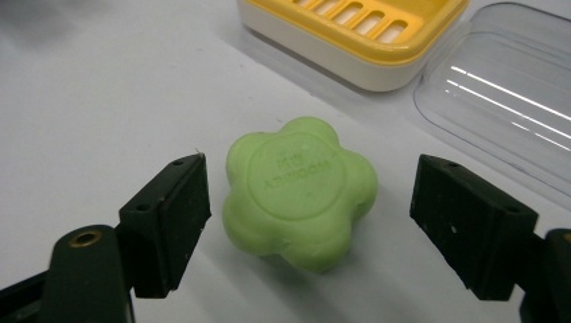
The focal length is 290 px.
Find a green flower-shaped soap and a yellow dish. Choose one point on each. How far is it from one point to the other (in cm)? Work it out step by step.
Green flower-shaped soap: pixel (300, 193), depth ≈ 10.9 cm
Yellow dish: pixel (350, 41), depth ≈ 15.2 cm
Difference in the image plane ≈ 8.0 cm
Depth difference = 15.2 - 10.9 = 4.3 cm
Distance = √(difference in the image plane² + depth difference²) = √(8.0² + 4.3²) = 9.1 cm
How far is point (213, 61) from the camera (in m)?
0.199
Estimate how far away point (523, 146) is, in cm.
15.3
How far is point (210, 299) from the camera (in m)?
0.125
